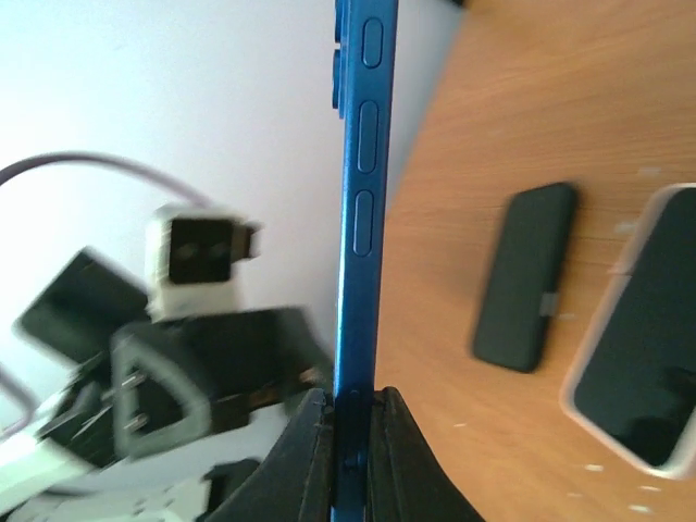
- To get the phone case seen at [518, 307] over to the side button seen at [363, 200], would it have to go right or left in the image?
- left
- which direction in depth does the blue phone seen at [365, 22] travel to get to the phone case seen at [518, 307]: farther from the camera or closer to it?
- farther
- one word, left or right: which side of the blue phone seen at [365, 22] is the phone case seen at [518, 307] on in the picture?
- right
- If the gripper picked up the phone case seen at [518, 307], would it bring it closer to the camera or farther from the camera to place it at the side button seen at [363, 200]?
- closer
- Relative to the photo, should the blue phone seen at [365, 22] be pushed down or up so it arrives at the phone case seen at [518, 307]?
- down
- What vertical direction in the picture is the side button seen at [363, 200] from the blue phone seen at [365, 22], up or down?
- down
